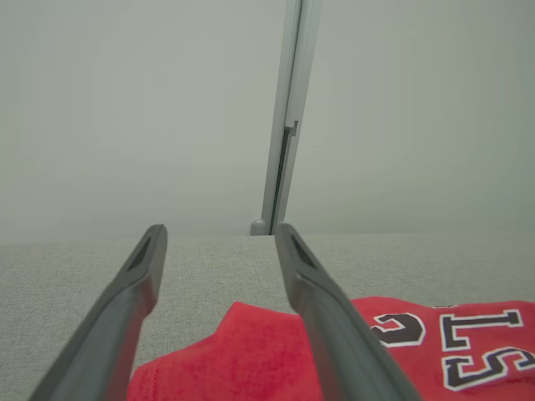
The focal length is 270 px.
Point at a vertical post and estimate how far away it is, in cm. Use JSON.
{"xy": [286, 116], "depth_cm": 64.2}
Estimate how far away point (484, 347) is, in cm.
19.0
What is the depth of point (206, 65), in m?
0.580
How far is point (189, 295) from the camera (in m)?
0.290
